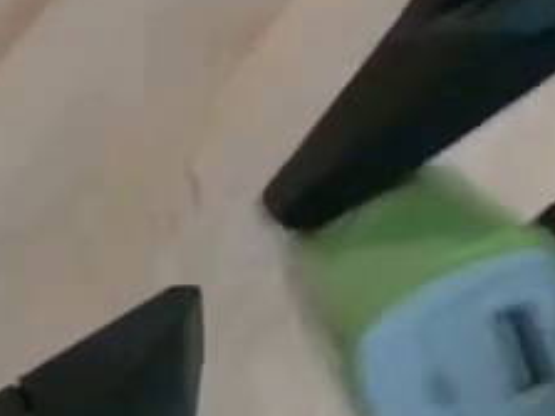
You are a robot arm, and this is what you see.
the surface at 226,288 to the surface at 105,387 depth separation	13.0 cm.
the surface at 481,144 to the surface at 127,179 depth separation	7.3 cm.
the surface at 157,209 to the surface at 509,95 depth separation	9.6 cm.
